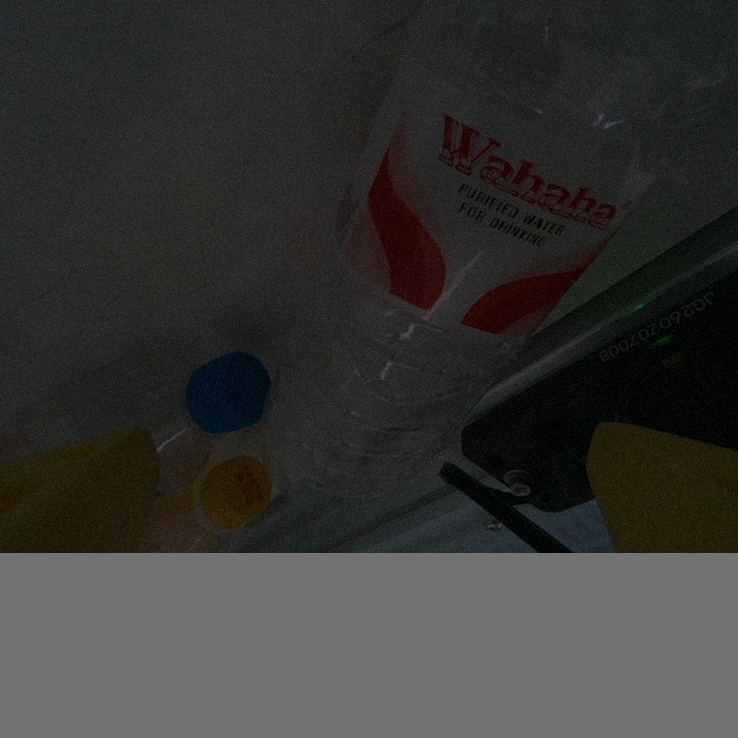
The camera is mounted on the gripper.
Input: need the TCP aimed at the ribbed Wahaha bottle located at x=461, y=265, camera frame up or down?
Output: Up.
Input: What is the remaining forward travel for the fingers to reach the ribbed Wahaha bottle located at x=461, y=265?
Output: That'd be 19 millimetres.
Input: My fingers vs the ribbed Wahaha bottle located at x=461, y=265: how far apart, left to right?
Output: From here, 19 millimetres right.
